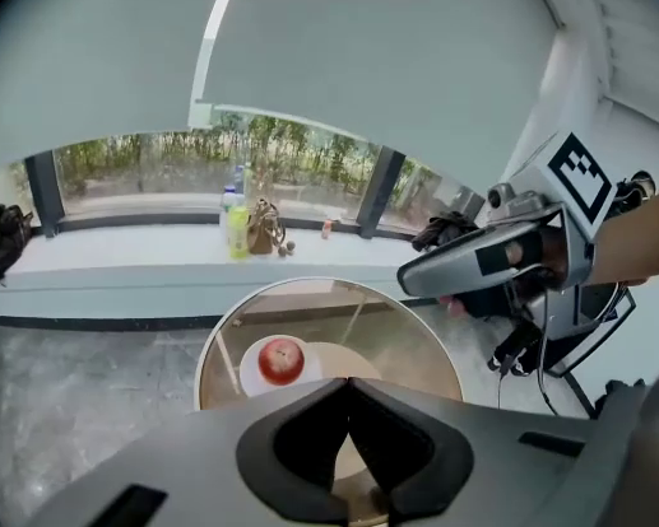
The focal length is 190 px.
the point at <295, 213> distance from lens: 109.9 cm
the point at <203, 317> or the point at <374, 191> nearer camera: the point at <203, 317>
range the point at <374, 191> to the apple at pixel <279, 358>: 105.6 cm
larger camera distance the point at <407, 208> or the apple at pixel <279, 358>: the point at <407, 208>
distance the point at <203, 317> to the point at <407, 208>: 147.1 cm
